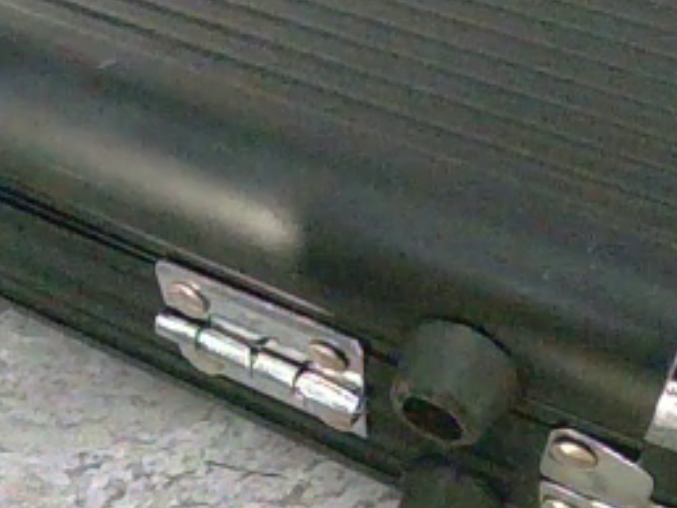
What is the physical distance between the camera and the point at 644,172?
119mm

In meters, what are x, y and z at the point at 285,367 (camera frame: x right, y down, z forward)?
(-0.007, 0.015, 0.137)

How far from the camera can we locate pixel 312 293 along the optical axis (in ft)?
0.41

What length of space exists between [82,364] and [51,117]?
63 millimetres

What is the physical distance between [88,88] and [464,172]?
0.05m

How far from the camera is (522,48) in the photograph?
134 mm

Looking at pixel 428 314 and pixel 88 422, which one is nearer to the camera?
pixel 428 314

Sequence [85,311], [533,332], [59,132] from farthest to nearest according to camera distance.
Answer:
[85,311], [59,132], [533,332]

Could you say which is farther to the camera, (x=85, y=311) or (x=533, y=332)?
(x=85, y=311)

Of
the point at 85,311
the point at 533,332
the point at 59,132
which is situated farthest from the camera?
the point at 85,311

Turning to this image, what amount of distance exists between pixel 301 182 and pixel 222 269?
17mm

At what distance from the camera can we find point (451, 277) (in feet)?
0.38

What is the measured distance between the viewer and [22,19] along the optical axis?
14.2cm

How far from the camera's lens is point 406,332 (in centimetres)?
12.0

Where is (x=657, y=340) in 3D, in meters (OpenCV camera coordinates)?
(0.033, 0.009, 0.105)

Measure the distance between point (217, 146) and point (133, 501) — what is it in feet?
0.23

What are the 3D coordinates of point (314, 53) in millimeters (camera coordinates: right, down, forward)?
(-3, -26, 135)

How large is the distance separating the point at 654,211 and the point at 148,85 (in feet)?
0.21

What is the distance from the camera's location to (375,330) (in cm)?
12.3

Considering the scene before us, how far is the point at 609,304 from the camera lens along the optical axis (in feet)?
0.35

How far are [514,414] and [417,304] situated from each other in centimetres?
1.9

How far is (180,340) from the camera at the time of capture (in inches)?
5.76
